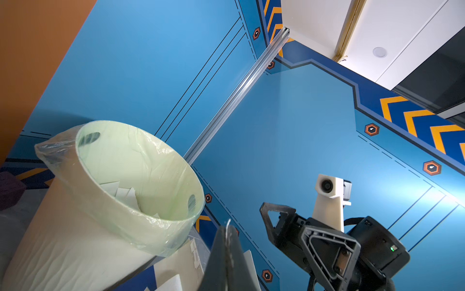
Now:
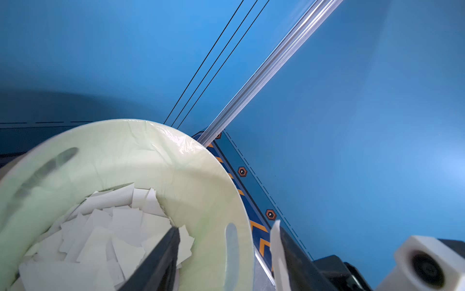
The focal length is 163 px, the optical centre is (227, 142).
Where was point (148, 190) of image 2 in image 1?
[129, 189]
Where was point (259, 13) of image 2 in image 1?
[208, 82]
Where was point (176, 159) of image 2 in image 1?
[153, 159]
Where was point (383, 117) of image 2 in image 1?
[292, 139]
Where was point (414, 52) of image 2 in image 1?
[297, 102]
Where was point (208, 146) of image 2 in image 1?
hidden
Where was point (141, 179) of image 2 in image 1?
[125, 178]
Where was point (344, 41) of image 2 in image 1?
[263, 98]
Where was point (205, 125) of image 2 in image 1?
hidden
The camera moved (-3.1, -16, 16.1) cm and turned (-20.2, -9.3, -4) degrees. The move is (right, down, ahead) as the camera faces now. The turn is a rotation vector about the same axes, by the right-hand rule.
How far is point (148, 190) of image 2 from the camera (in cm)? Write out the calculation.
Same point in image 1: (129, 189)
Lens distortion: small
Corrected for the turn = (129, 189) rotated by (20.2, 9.3, 4) degrees = (164, 124)
Disparity in y = 124 - 190 = -66 px
Pixels from centre = 124 - 142 = -18 px
Depth = (focal length · move down - pixels from centre · move ahead) / disparity = (163 · (-16) - (-18) · 16.1) / (-66) = (-2608 - (-289.8)) / (-66) = -2318.2 / (-66) = 35.1 cm
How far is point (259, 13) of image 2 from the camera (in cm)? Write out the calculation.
Same point in image 1: (208, 82)
Lens distortion: small, but non-square pixels can throw off triangulation
Depth ≈ 38.9 cm
